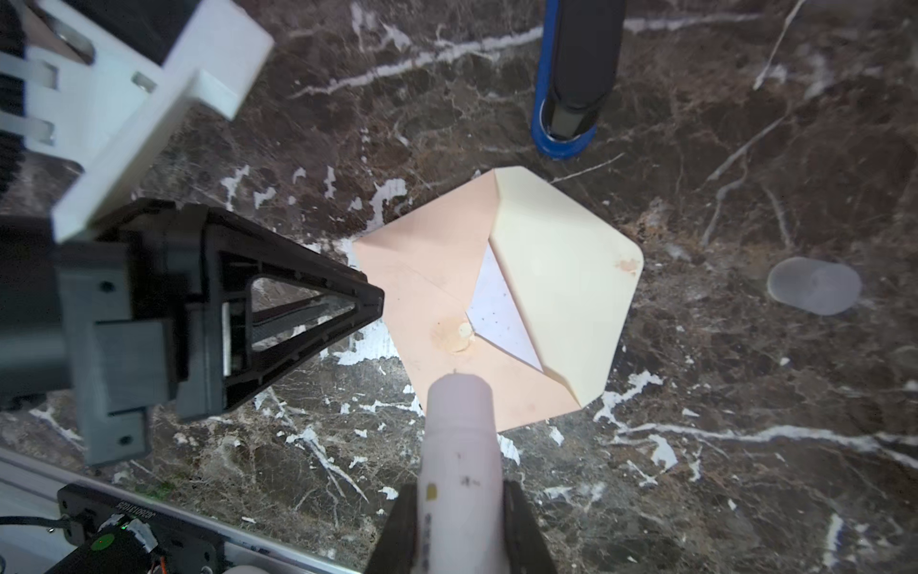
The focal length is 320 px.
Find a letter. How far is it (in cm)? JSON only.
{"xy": [502, 313], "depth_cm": 21.7}
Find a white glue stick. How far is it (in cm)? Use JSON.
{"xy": [460, 437], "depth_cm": 9.2}
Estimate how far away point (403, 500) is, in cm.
8.5
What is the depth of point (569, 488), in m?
0.240
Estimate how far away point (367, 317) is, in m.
0.169
